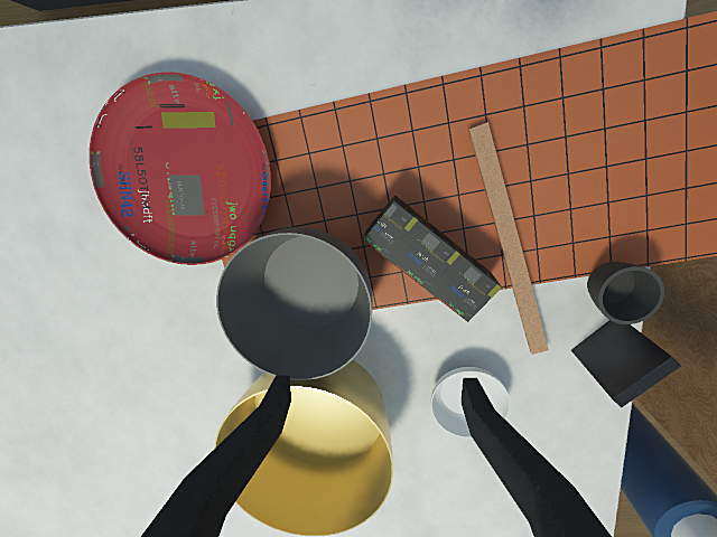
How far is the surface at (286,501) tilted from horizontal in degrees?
84 degrees

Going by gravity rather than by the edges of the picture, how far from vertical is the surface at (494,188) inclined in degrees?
90 degrees

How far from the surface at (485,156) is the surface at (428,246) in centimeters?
10.4 centimeters

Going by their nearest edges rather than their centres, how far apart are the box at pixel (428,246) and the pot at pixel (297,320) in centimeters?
1.4 centimeters

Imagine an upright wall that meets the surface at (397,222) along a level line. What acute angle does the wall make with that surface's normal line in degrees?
0 degrees

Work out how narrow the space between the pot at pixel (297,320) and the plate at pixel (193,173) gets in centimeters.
1.4 centimeters

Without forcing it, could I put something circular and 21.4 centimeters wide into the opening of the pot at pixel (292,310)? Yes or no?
no

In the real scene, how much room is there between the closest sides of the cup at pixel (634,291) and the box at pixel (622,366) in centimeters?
0.9 centimeters

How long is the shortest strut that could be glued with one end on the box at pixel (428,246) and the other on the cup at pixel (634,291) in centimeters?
9.1 centimeters

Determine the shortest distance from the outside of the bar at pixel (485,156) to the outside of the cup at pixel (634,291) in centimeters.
5.1 centimeters

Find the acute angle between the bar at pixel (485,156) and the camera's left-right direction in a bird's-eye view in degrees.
70 degrees

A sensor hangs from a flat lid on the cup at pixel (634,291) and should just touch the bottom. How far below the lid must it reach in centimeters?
3.4 centimeters

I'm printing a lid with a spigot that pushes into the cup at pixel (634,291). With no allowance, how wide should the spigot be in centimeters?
5.0 centimeters

